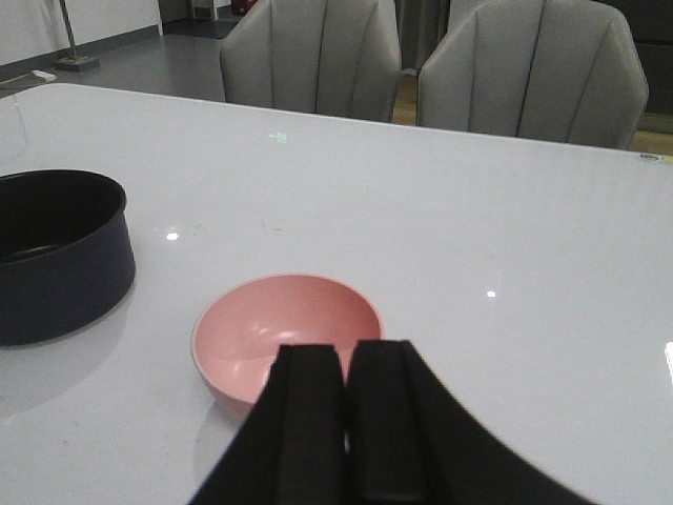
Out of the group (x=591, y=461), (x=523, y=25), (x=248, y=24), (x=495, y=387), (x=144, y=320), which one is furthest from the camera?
(x=248, y=24)

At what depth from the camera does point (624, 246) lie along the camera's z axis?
0.567m

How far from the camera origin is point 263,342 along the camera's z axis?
16.07 inches

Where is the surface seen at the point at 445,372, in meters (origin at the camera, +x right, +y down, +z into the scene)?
(0.088, 0.104, 0.406)

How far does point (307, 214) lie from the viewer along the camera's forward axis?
61.9 centimetres

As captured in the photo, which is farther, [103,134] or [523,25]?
[523,25]

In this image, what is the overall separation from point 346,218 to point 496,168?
0.857ft

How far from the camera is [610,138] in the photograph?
3.399 ft

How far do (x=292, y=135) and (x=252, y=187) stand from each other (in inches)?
7.70

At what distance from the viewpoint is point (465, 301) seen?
48.4 cm

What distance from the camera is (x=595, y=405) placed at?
1.258ft

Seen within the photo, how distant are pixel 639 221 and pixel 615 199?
0.055 metres

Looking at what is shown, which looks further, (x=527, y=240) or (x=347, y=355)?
(x=527, y=240)

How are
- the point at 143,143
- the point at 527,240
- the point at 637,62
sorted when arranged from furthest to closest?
1. the point at 637,62
2. the point at 143,143
3. the point at 527,240

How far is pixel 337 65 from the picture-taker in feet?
4.227

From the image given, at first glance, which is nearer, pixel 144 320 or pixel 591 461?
pixel 591 461

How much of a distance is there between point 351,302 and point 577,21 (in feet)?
3.192

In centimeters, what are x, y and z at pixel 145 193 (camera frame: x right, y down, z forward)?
(-23.8, -6.0, 65.9)

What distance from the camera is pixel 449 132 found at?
85.6 centimetres

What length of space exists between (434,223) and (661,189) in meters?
0.326

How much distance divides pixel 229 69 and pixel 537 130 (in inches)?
29.15

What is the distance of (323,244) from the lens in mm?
563

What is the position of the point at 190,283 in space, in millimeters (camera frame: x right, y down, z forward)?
(-137, 41, 498)
